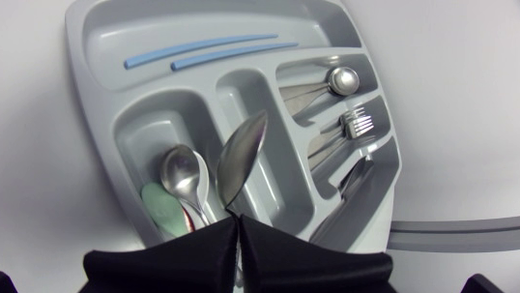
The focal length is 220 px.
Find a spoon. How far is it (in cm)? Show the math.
Pixel: (180, 170)
Endpoints: (165, 189), (198, 183)
Apparent span = sqrt((198 - 165)^2 + (189 - 183)^2) = 34 px
Actual span: about 2.1 cm
Distance from the camera = focal length * actual span / apparent span = 220 * 2.1 / 34 = 13.6 cm
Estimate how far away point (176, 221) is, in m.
0.133
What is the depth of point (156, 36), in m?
0.146
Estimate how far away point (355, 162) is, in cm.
25.2
